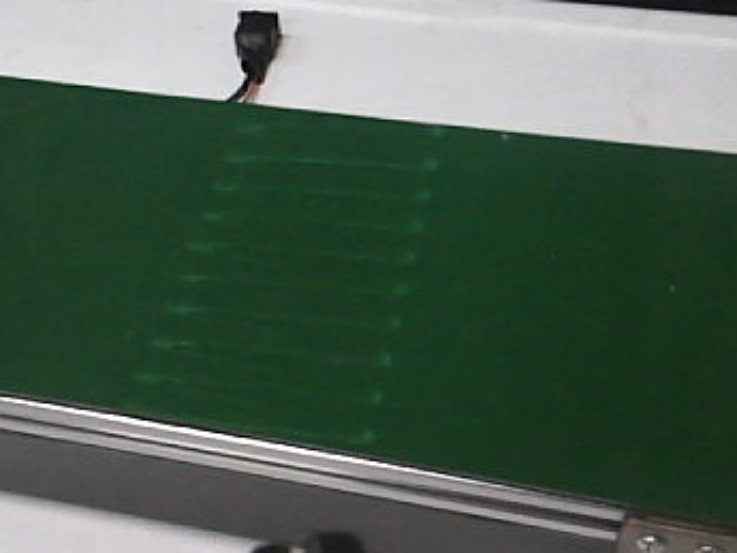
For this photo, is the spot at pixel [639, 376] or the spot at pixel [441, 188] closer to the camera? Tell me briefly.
The spot at pixel [639, 376] is nearer the lens.

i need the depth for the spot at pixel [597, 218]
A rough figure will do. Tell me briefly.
The spot at pixel [597, 218] sits about 36 cm away.

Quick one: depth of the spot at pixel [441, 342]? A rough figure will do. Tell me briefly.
The camera is 34 cm from the spot at pixel [441, 342].

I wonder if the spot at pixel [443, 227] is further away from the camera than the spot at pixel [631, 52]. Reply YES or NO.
NO.

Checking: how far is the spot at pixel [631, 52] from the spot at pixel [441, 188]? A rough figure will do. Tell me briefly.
Around 19 cm.

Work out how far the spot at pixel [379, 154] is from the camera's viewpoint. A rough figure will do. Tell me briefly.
The spot at pixel [379, 154] sits about 39 cm away.

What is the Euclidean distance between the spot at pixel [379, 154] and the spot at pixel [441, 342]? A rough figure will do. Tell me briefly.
Best guess: 9 cm.

